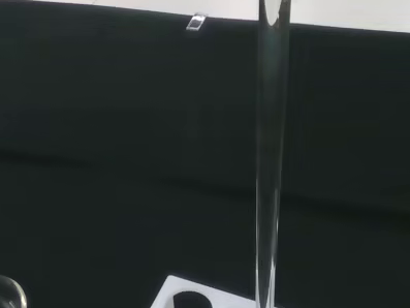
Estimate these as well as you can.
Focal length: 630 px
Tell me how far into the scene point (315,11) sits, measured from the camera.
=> 888 mm
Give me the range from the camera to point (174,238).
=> 564 mm
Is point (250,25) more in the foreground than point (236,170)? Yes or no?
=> no
